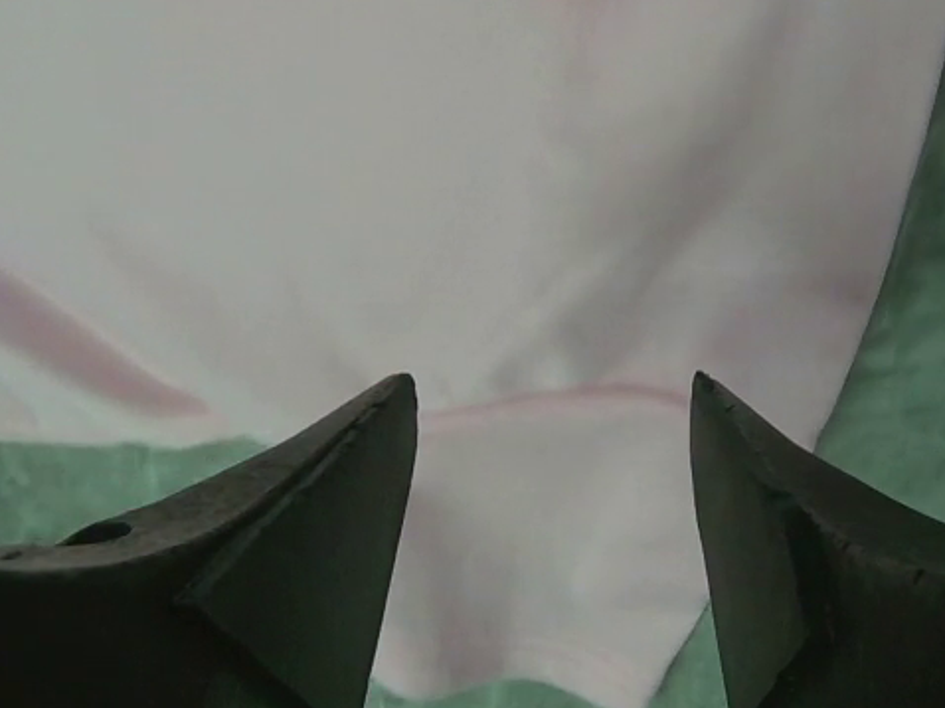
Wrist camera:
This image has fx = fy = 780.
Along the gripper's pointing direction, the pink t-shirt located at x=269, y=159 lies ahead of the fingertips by 9.7 cm.
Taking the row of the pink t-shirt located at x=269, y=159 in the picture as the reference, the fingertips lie below it.
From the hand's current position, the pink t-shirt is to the left.
